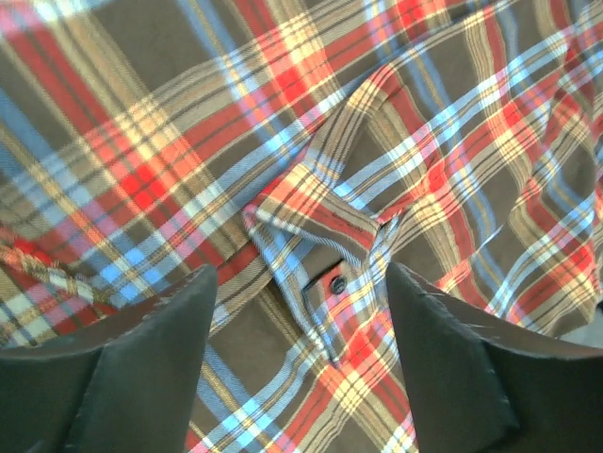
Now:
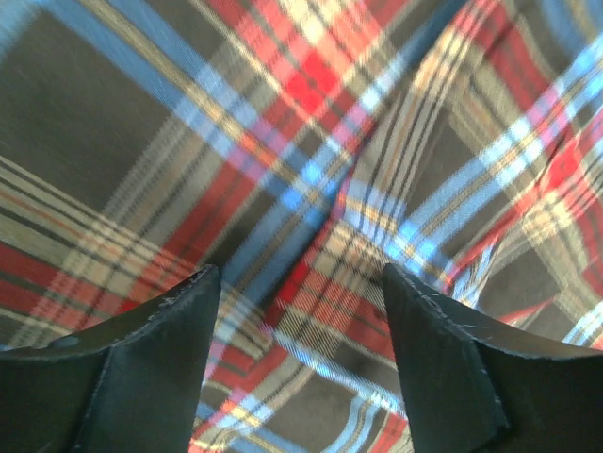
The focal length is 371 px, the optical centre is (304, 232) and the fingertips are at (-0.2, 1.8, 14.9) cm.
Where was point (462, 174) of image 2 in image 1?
[377, 161]
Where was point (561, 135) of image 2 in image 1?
[432, 155]
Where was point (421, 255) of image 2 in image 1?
[356, 205]
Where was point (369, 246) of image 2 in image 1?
[322, 183]
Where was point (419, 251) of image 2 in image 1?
[355, 203]
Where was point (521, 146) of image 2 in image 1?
[411, 154]
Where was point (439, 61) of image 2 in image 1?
[362, 94]
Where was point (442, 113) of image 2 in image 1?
[364, 120]
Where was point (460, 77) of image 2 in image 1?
[374, 104]
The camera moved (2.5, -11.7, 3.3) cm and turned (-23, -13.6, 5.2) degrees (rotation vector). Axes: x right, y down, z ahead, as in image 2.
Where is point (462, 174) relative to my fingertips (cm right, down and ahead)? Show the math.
In image 1: (377, 161)
Lens distortion: small
Corrected for the turn = (377, 161) rotated by (23, 13.6, -5.2) degrees = (484, -47)
Parallax in y = -47 - 174 = -221 px
Pixels from centre = -47 - 232 = -279 px
Depth = (focal length * move down - pixels from centre * move ahead) / parallax = (371 * (-11.7) - (-279) * 3.3) / (-221) = (-4340.7 - (-920.7)) / (-221) = -3420 / (-221) = 15.5 cm
Right of the camera = (x - centre x) * depth / focal length = (462 - 304) * 15.5 / 371 = 6.6 cm
Down from the camera = (y - centre y) * depth / focal length = (174 - 232) * 15.5 / 371 = -2.4 cm
Offset = (right, down, depth) - fingertips = (6.6, -2.4, 15.5) - (-0.2, 1.8, 14.9) = (6.8, -4.2, 0.6) cm
Between the fingers? no
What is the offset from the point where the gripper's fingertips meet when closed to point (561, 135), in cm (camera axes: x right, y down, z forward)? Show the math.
In image 1: (432, 155)
Lens distortion: small
Corrected for the turn = (432, 155) rotated by (23, 13.6, -5.2) degrees = (567, -74)
Parallax in y = -74 - 135 = -209 px
Pixels from centre = -74 - 232 = -306 px
Depth = (focal length * move down - pixels from centre * move ahead) / parallax = (371 * (-11.7) - (-306) * 3.3) / (-209) = (-4340.7 - (-1009.8)) / (-209) = -3330.9 / (-209) = 15.9 cm
Right of the camera = (x - centre x) * depth / focal length = (561 - 304) * 15.9 / 371 = 11.0 cm
Down from the camera = (y - centre y) * depth / focal length = (135 - 232) * 15.9 / 371 = -4.2 cm
Offset = (right, down, depth) - fingertips = (11.0, -4.2, 15.9) - (-0.2, 1.8, 14.9) = (11.2, -6.0, 1.0) cm
Between the fingers? no
